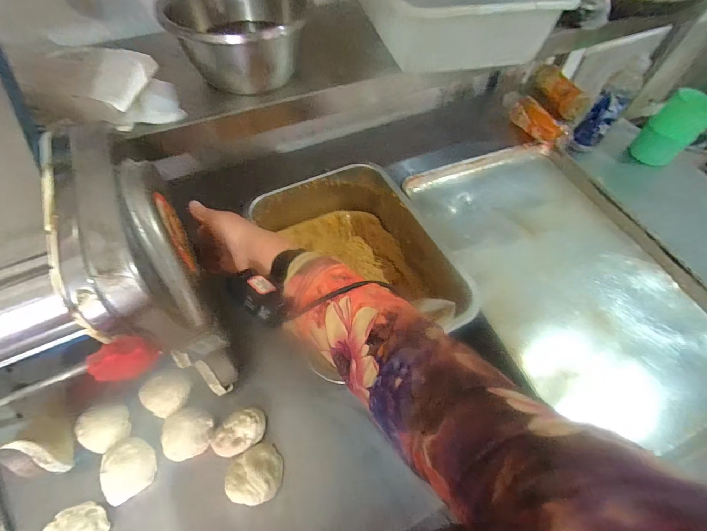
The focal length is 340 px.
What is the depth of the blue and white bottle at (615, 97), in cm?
80.4
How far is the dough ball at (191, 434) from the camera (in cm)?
49.1
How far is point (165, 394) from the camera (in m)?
0.496
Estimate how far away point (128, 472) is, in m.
0.447
